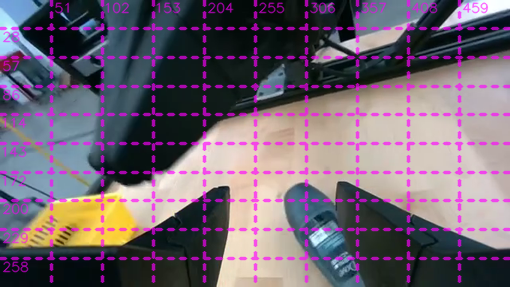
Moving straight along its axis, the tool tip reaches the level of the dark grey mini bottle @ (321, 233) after 3 inches.
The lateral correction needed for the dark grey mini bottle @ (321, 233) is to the right.
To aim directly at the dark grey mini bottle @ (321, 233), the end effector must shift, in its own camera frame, down.
